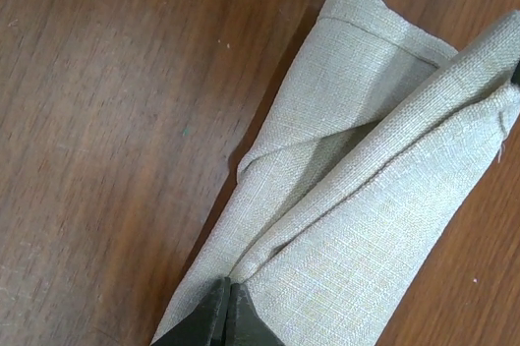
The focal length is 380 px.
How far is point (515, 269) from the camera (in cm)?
20.7
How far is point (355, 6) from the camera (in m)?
0.14
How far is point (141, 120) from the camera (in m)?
0.14
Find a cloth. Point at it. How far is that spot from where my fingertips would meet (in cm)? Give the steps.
Where the fingertips would meet: at (230, 290), depth ~ 14.8 cm
Cloth: at (386, 123), depth ~ 13.0 cm
Forward = object depth - fingertip depth = 13.0 - 14.8 = -1.8 cm
Right of the fingertips ~ 5.4 cm
Down from the fingertips ~ -6.0 cm
Straight-line distance = sqrt(forward**2 + right**2 + down**2) = sqrt((-1.8)**2 + 5.4**2 + (-6.0)**2) = 8.3 cm
